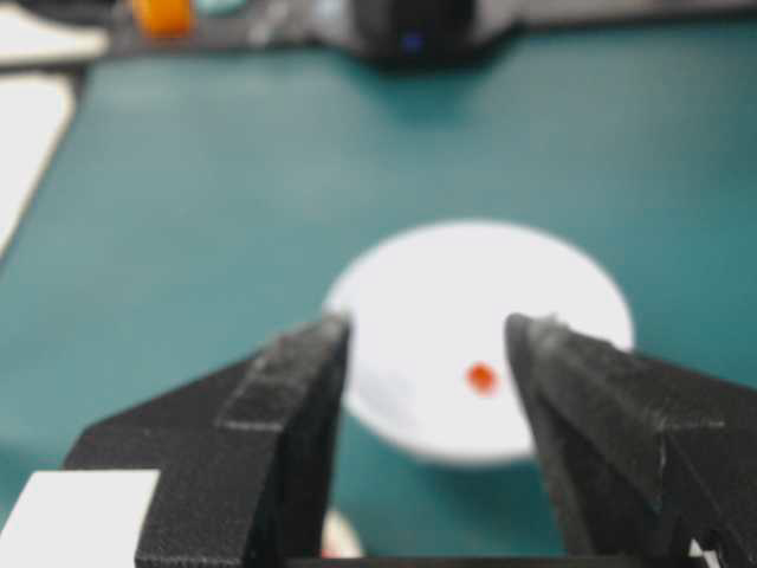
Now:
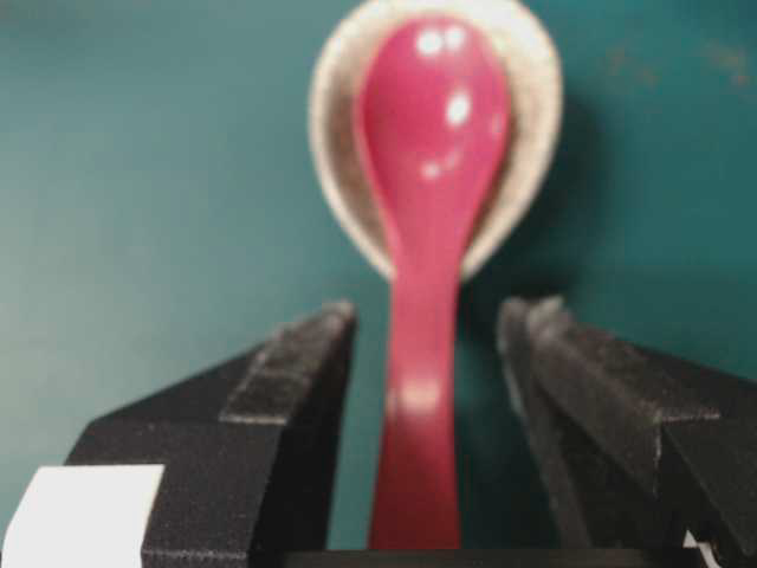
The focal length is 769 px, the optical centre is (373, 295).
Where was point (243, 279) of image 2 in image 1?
out of view
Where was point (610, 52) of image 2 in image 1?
[407, 534]
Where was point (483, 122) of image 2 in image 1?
out of view
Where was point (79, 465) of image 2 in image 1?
on the gripper
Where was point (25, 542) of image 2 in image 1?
on the gripper
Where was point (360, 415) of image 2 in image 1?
out of view
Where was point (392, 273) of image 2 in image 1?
out of view
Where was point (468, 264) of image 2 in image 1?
out of view
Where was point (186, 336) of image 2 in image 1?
out of view
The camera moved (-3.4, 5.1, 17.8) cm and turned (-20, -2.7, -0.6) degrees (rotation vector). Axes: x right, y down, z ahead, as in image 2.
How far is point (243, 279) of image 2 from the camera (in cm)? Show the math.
Same point in image 1: out of view, so can't triangulate
Depth ≈ 20.9 cm
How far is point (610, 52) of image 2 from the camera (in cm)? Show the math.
Same point in image 1: (407, 534)
Lens distortion: small
Corrected for the turn = (407, 534) rotated by (20, 2.7, 0.6) degrees = (440, 259)
Parallax in y = 259 - 52 = 207 px
Pixels from centre = 259 - 295 = -36 px
Depth = (focal length · move down - pixels from centre · move ahead) / parallax = (769 · 5.1 - (-36) · 17.8) / 207 = (3921.9 - (-640.8)) / 207 = 4562.7 / 207 = 22.0 cm
